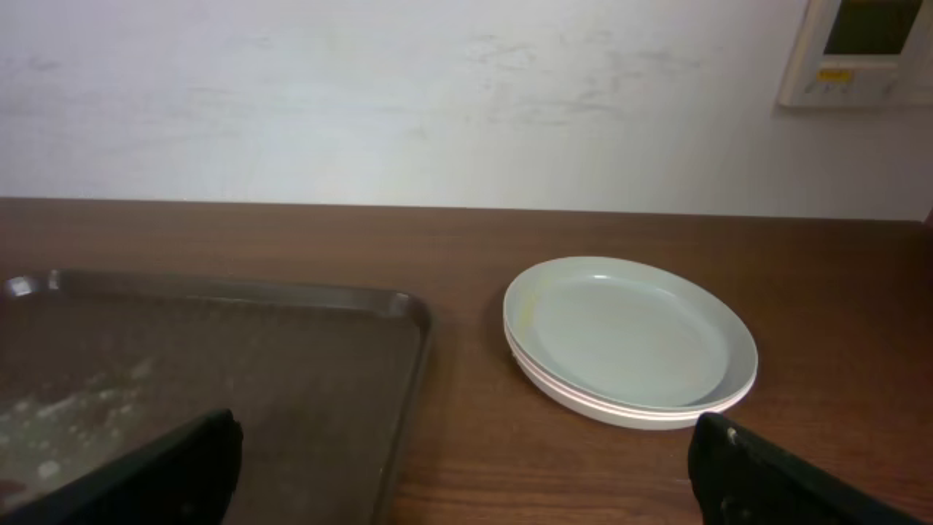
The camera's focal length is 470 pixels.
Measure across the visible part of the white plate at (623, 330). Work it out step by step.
Actual size ≈ 18.3 cm
Edges: (505, 304), (755, 366)
Size in the image = √((755 - 505)² + (366 - 304)²) = 258 px
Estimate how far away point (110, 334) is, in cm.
38.5
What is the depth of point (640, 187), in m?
0.605
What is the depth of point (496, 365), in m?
0.363
